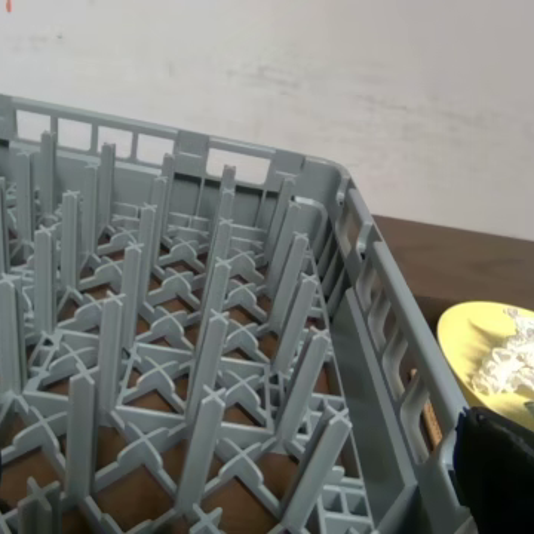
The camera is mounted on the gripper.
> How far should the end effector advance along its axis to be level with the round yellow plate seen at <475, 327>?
11.3 in
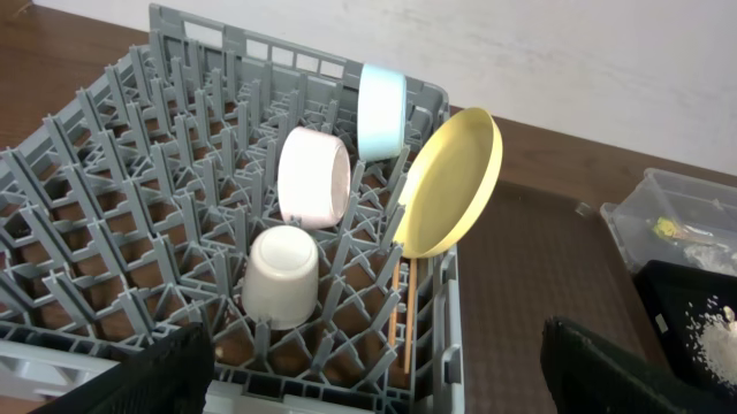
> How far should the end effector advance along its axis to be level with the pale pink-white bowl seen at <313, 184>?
10.8 in
